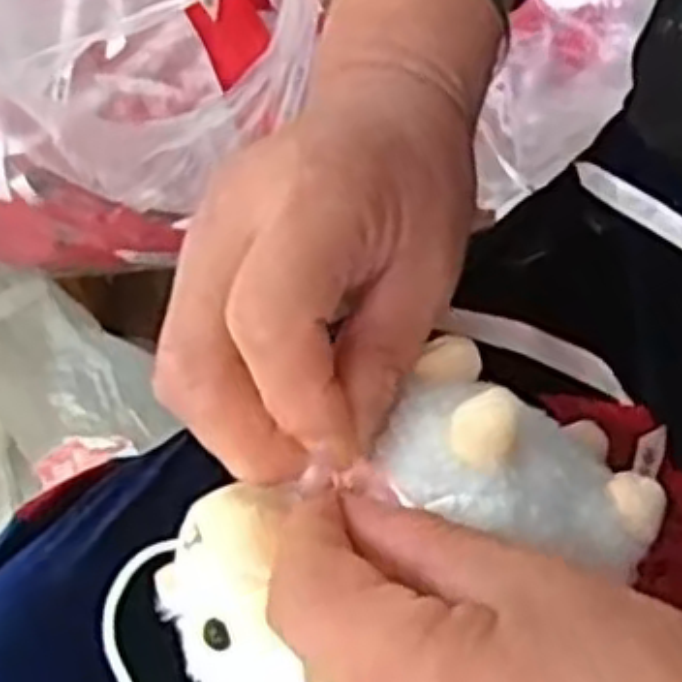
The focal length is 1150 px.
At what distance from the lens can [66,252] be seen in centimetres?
62.4

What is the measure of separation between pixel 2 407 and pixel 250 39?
9.28 inches

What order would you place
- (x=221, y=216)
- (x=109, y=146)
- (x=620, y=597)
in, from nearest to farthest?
1. (x=620, y=597)
2. (x=221, y=216)
3. (x=109, y=146)

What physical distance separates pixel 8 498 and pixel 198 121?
21.5cm

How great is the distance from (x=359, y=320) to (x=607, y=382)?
10.3 centimetres

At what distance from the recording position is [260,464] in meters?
0.287

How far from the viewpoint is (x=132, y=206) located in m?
0.606

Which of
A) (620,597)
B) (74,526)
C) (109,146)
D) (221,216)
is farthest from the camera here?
(109,146)

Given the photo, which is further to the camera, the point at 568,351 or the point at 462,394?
the point at 568,351

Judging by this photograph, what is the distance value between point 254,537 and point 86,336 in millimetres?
351

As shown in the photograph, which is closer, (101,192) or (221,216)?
(221,216)

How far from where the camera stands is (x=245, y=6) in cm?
57.5

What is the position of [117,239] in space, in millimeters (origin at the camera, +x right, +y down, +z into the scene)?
(-122, -56, 625)

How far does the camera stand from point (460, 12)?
341mm

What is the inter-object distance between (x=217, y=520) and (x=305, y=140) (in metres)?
0.095

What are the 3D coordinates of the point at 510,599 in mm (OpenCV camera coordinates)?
(34, 51, 238)

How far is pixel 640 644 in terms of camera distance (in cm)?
22.6

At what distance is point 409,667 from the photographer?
217mm

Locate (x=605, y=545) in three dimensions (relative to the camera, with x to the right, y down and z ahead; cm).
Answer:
(6.9, 5.2, 30.6)

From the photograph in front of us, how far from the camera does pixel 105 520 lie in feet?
1.114

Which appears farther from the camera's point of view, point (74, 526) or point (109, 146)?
point (109, 146)

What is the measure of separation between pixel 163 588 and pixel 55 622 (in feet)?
0.094

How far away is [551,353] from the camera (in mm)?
362
